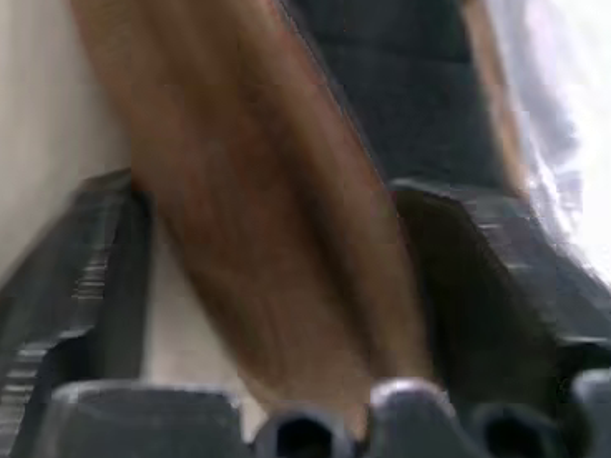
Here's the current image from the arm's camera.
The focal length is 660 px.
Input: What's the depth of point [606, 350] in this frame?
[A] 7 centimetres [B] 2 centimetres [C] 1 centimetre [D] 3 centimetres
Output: [A] 7 centimetres
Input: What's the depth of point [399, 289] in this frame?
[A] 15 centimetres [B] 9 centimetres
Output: [B] 9 centimetres
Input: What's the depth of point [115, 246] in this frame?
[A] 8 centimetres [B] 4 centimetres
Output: [A] 8 centimetres
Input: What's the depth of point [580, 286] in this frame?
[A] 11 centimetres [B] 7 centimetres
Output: [B] 7 centimetres
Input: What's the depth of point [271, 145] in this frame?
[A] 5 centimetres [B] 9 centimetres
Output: [B] 9 centimetres
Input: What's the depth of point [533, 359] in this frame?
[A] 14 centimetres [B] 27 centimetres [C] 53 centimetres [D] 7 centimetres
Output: [D] 7 centimetres
